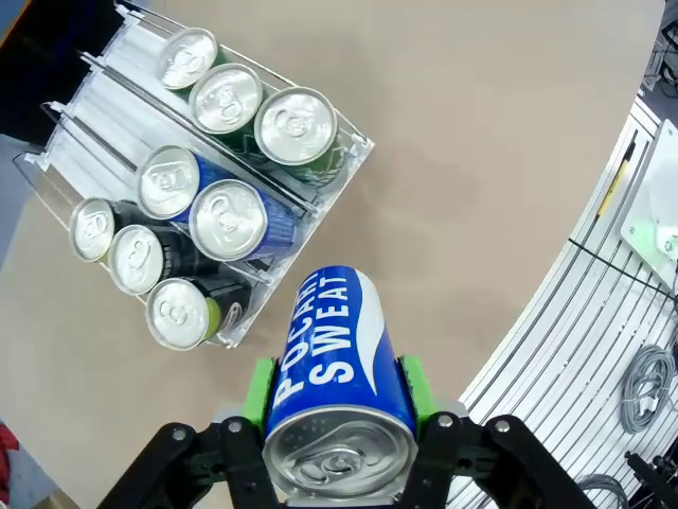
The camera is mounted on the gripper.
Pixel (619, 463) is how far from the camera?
47.6 cm
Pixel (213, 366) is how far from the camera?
38.4 cm
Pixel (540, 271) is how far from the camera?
35.6 cm
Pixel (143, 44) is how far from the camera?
37.8 cm
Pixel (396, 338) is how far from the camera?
36.9 cm
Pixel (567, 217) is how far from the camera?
35.2 cm
